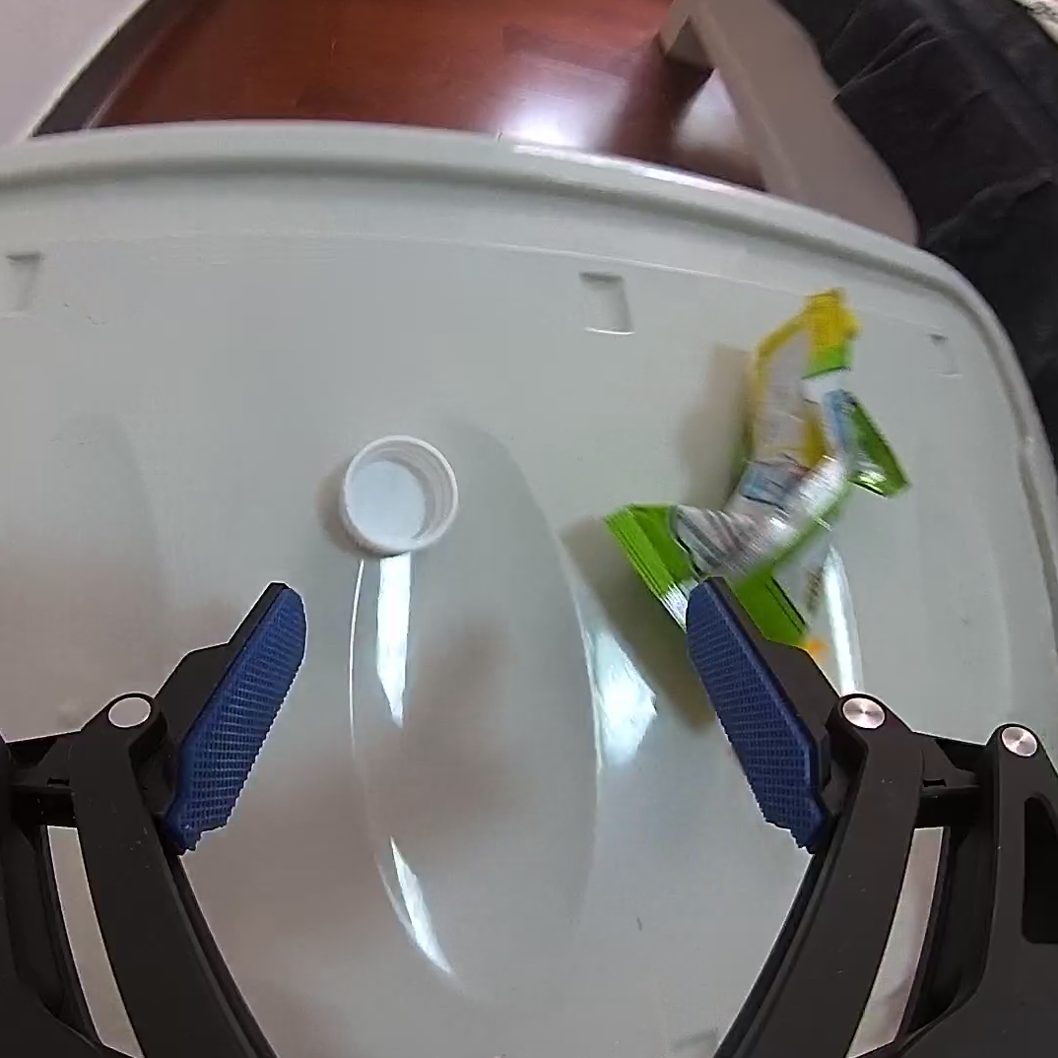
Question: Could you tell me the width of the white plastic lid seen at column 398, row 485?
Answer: 3.5cm

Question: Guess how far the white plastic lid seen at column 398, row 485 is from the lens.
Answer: 18.1cm

